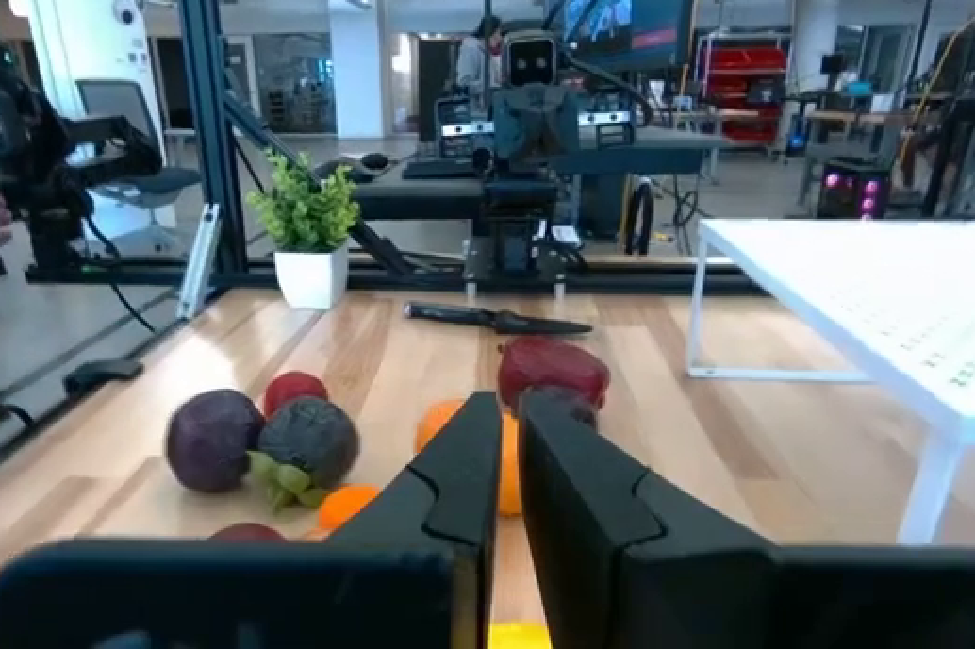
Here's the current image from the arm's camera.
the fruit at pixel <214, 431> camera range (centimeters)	37
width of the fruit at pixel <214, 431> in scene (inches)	2
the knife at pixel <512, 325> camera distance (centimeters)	63
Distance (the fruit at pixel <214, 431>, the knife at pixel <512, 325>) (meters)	0.33
